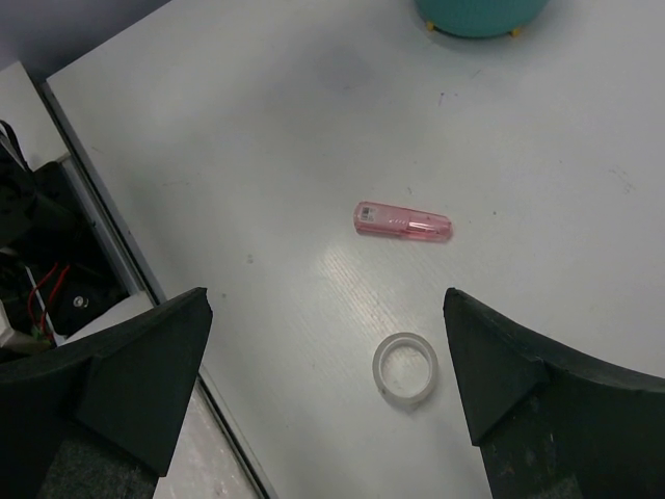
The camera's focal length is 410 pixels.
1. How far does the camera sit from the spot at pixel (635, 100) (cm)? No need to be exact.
approx. 38 centimetres
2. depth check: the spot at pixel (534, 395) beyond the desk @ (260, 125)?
no
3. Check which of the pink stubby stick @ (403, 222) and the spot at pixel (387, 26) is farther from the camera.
the spot at pixel (387, 26)
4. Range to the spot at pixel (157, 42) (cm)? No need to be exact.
approx. 51 centimetres
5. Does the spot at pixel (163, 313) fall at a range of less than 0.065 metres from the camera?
no
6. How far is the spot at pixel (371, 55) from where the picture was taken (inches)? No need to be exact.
approx. 18 inches
